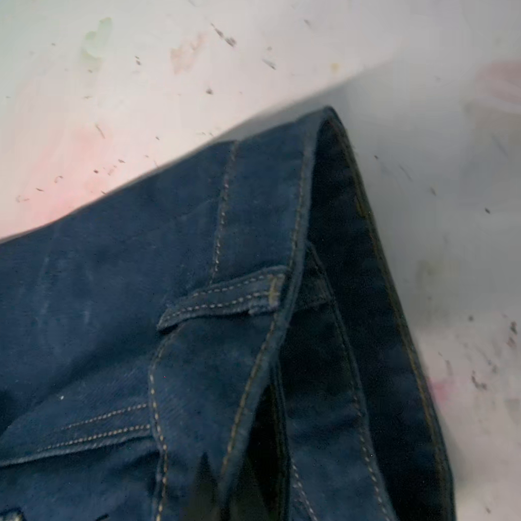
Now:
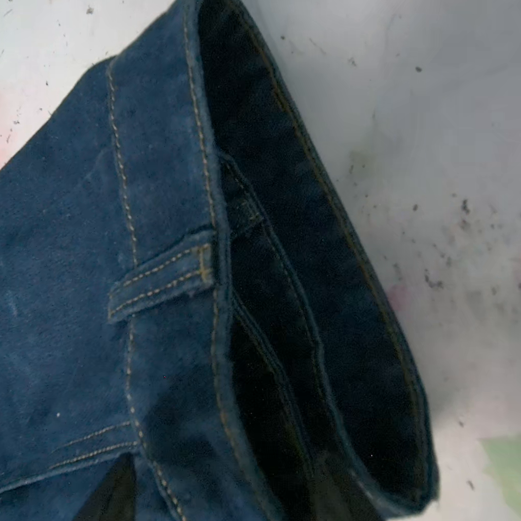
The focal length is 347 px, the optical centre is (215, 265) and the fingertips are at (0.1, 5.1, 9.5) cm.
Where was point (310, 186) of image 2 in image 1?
[374, 279]
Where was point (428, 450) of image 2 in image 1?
out of view
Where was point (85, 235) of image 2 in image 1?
[161, 265]
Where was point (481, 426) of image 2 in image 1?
[506, 516]
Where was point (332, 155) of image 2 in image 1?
[402, 260]
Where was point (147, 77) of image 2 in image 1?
[266, 157]
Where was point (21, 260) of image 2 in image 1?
[108, 277]
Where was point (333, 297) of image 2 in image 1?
[380, 374]
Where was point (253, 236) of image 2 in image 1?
[320, 310]
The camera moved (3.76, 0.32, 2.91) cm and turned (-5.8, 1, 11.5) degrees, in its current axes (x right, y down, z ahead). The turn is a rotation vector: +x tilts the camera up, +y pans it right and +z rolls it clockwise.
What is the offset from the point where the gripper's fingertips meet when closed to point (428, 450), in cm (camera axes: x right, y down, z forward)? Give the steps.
Match in image 1: out of view, so can't triangulate
Depth ≈ 11.7 cm
Right of the camera ≈ 7.2 cm
Down from the camera ≈ 5.8 cm
From the fingertips = (right, down, depth) − fingertips = (7.2, 5.8, 11.7) − (0.1, 5.1, 9.5) = (7.1, 0.7, 2.2) cm
Between the fingers? no
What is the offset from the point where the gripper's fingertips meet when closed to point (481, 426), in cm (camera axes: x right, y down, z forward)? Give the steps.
Match in image 1: (506, 516)
Lens distortion: small
Without the rotation = (506, 516) rotated by (5.8, -1, -11.5) degrees = (518, 407)
Shift in x = 518 − 481 = 37 px
Pixels from centre = 518 − 215 = 303 px
Depth = (focal length × move right − pixels from centre × move ahead) / shift = (347 × 3.76 − 303 × 2.91) / 37 = (1304.72 − 881.73) / 37 = 422.99 / 37 = 11.4 cm
Right of the camera ≈ 8.8 cm
Down from the camera ≈ 4.9 cm
From the fingertips = (right, down, depth) − fingertips = (8.8, 4.9, 11.4) − (0.1, 5.1, 9.5) = (8.7, -0.2, 1.9) cm
Between the fingers? no
